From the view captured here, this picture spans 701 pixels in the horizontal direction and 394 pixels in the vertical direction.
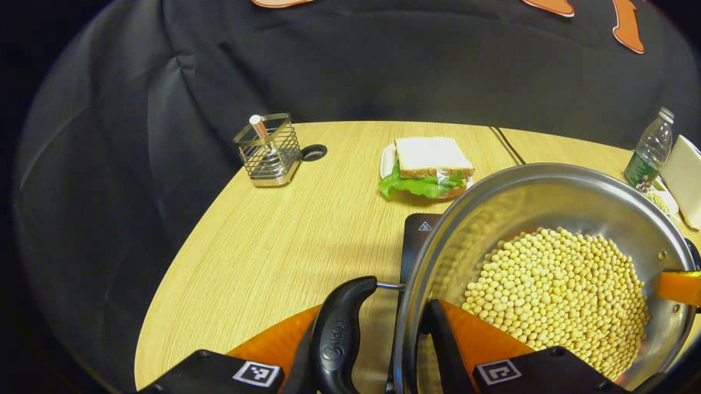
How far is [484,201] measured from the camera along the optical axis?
0.155 meters

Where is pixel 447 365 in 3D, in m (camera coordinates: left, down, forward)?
(-0.037, 0.079, 0.071)

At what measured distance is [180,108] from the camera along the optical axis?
0.567 metres

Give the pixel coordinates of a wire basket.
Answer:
(267,150)

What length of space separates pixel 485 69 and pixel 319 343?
23.15 inches

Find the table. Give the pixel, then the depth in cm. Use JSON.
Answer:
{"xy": [267, 242], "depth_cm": 37.5}

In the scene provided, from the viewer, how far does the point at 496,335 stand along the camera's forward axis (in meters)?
0.081

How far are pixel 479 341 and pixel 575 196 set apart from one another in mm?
186

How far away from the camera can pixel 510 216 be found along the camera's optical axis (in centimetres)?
17.4

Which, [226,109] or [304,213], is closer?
[304,213]

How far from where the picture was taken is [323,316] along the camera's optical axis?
0.109 metres

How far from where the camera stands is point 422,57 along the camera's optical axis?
1.399 ft

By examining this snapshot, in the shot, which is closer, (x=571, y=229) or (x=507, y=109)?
(x=571, y=229)

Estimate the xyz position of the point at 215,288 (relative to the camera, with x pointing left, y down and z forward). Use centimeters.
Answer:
(21.9, 16.2, 31.9)

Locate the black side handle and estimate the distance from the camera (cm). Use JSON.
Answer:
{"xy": [339, 350], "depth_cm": 8.9}

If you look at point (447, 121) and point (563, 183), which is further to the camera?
point (447, 121)

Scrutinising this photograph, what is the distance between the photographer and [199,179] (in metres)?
0.669

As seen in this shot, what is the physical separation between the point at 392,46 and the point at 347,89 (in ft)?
0.546

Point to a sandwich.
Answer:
(429,166)

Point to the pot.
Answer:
(550, 296)

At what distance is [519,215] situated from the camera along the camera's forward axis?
0.175 meters

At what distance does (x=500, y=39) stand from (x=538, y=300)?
0.545 m
